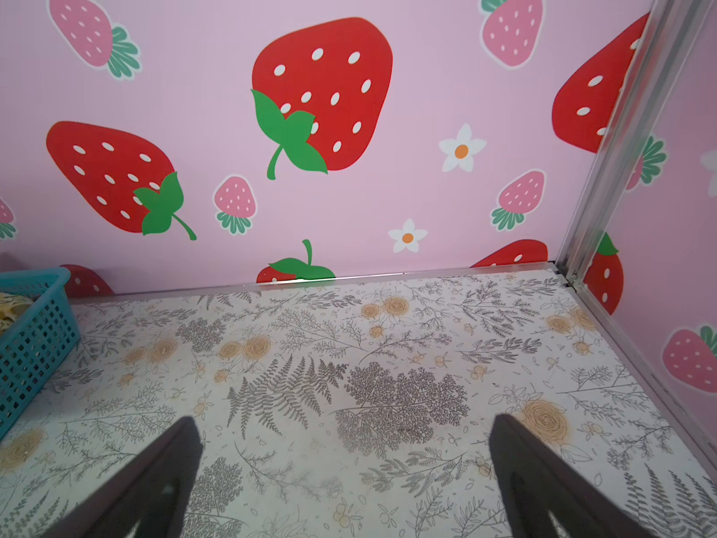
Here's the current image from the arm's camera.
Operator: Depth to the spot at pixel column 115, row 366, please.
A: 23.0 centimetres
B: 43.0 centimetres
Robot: B
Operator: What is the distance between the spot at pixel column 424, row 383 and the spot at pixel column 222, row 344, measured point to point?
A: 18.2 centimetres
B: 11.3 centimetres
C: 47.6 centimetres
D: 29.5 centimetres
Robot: D
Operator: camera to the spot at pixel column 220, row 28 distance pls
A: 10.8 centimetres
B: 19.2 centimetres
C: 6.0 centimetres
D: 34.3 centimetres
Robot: D
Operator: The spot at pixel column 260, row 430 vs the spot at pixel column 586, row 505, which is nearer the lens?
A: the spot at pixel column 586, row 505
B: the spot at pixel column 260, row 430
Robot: A
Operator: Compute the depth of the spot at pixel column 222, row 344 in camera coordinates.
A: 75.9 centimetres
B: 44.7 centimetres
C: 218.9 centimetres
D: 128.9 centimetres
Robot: B
